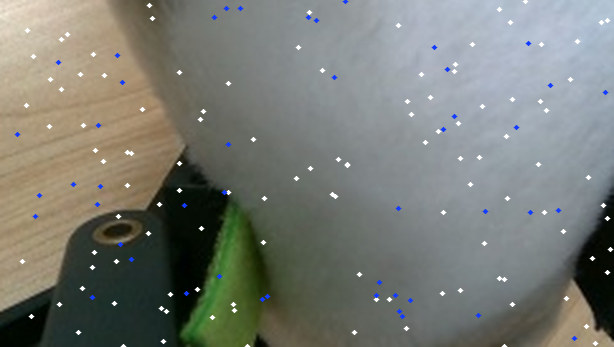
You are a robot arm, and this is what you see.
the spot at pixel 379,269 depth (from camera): 3 in
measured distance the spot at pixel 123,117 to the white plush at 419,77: 5 in
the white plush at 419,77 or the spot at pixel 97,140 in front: the white plush at 419,77
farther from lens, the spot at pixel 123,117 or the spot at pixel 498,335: the spot at pixel 123,117
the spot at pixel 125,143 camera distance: 6 in
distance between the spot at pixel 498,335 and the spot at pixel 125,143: 5 in
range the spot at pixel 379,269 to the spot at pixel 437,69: 1 in
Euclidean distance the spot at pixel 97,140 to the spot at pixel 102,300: 4 in
